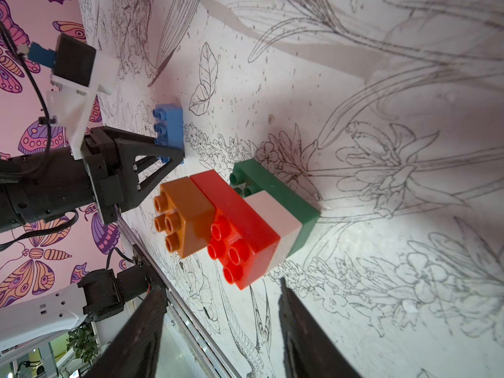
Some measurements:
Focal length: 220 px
Q: What width must the gripper clear to close on the orange brick at x=186, y=217?
A: 34 mm
Q: If you measured straight from the orange brick at x=186, y=217 to the green brick at x=250, y=175 with a ruler, what would you get?
A: 62 mm
